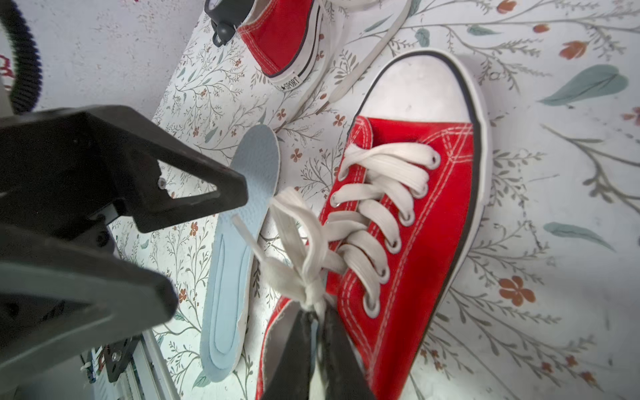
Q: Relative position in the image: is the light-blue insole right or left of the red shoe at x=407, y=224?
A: left
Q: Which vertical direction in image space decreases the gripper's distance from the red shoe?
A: up
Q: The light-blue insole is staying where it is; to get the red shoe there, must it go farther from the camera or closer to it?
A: farther
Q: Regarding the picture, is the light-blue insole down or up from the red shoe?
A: up
